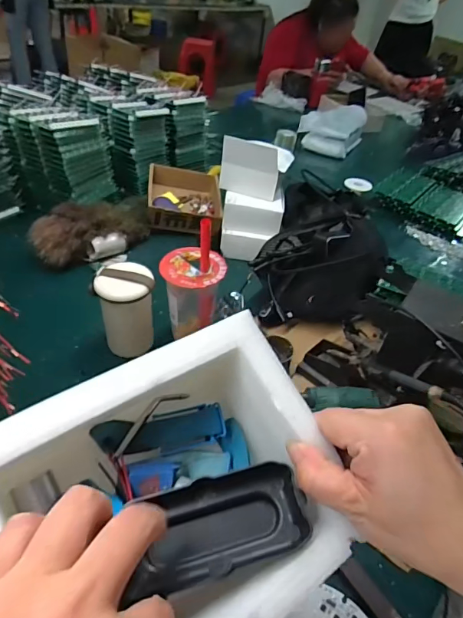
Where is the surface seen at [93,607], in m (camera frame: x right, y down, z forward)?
(-0.050, 0.109, 0.155)

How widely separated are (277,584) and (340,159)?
1.289 m

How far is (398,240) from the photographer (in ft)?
3.164

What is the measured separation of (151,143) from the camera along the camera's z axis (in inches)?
35.76

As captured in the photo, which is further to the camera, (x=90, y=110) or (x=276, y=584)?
(x=90, y=110)

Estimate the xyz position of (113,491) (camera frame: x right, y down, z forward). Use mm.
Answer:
(-78, 120, 281)

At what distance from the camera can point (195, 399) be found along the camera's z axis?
326mm

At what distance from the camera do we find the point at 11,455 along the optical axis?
0.694 feet

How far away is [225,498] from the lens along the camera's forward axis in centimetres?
26.8

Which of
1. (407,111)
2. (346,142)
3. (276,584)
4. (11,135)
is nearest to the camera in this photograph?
(276,584)

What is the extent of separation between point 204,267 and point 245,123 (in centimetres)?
142.7

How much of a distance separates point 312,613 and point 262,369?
0.256m

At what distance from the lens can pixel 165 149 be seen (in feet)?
3.106

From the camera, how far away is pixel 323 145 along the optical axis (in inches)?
51.16

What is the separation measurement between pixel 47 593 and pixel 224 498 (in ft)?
0.426

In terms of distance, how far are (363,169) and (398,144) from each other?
8.68 inches

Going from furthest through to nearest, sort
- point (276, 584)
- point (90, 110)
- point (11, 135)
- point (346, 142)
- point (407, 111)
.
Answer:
1. point (407, 111)
2. point (346, 142)
3. point (90, 110)
4. point (11, 135)
5. point (276, 584)

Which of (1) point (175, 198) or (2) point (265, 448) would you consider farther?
(1) point (175, 198)

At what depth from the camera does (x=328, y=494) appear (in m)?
0.241

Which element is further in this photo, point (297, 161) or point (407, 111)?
point (407, 111)

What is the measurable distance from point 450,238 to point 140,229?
2.324 ft

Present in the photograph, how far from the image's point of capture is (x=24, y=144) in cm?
79.8

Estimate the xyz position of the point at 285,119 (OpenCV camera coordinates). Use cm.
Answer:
(21.5, -75.3, 169.7)
